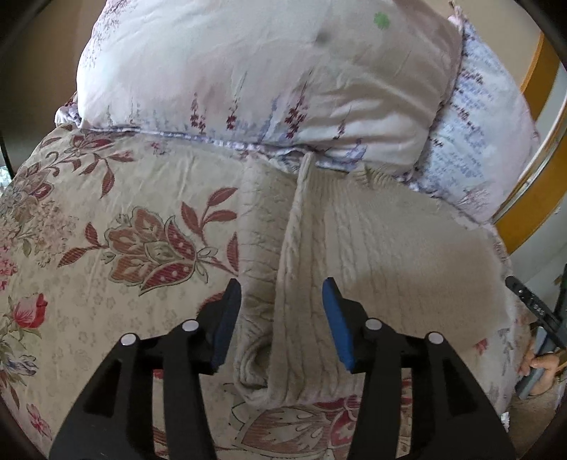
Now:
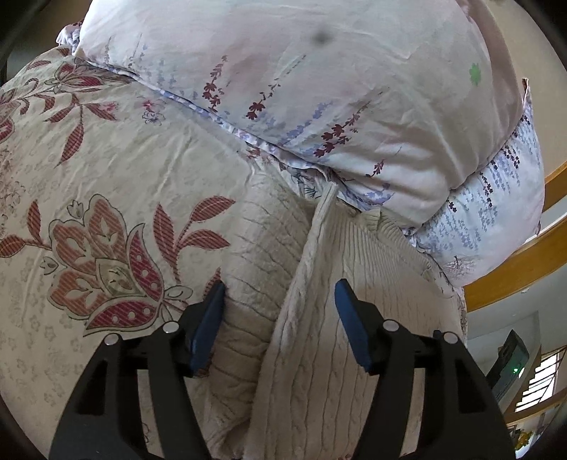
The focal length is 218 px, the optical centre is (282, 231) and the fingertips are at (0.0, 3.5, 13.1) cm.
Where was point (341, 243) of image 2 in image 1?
[330, 194]
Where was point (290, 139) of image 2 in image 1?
[265, 133]
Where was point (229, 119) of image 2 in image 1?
[216, 136]
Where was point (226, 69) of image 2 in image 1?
[200, 101]
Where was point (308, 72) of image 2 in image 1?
[253, 82]
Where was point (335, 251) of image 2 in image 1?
[325, 200]
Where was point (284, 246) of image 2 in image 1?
[277, 202]
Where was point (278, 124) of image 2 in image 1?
[251, 126]
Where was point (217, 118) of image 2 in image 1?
[209, 139]
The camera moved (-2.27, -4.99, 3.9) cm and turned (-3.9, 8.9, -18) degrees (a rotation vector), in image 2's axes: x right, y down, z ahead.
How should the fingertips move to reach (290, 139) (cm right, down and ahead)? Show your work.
In image 1: (265, 133)
Lens distortion: too large to triangulate
Depth by eye ≈ 17.0 cm
Right of the camera ≈ 0.7 cm
Down from the camera ≈ -7.6 cm
Offset = (right, down, depth) − fingertips = (0.7, -7.6, 17.0) − (0.0, 3.5, 13.1) = (0.7, -11.1, 3.9) cm
Is that point where the fingertips would close? no
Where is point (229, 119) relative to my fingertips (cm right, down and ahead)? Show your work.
In image 1: (216, 136)
Lens distortion: too large to triangulate
Depth by eye ≈ 16.4 cm
Right of the camera ≈ -4.5 cm
Down from the camera ≈ -9.5 cm
Offset = (right, down, depth) − fingertips = (-4.5, -9.5, 16.4) − (0.0, 3.5, 13.1) = (-4.5, -13.0, 3.3) cm
Is that point where the fingertips would close? no
